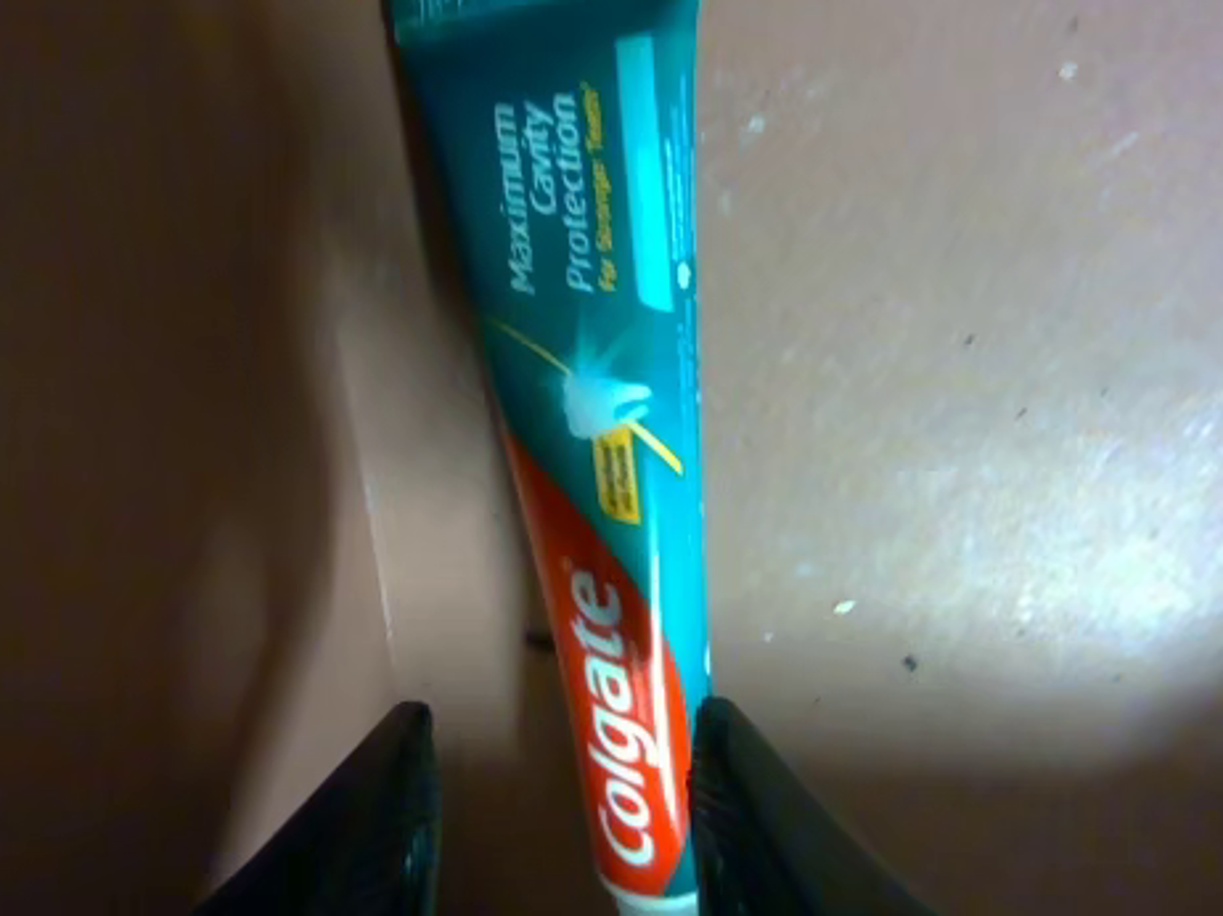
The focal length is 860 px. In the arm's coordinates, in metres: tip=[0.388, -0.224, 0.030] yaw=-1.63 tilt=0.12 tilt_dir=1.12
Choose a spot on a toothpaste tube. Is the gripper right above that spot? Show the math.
Toothpaste tube: at (543, 43)
Where the gripper would land: (582, 649)
Offset right in the picture ≈ -0.005 m
Offset up in the picture ≈ 0.072 m
Picture right, in the arm's axes = (cos(yaw), sin(yaw)) = (cos(-1.63), sin(-1.63)) = (-0.059, -0.998)
Picture up, in the arm's axes = (-sin(yaw), cos(yaw)) = (0.998, -0.059)
Move = offset right × picture right + offset up × picture up = -0.005 × (-0.059, -0.998) + 0.072 × (0.998, -0.059) = (0.072, 0.001) m
Goal = tip + move = (0.388, -0.224) + (0.072, 0.001) = (0.460, -0.223) m
Distance to move = √(0.072² + 0.001²) = 0.072 m
Lined up (within 0.02 m)? 0.072 ≥ 0.02, so no
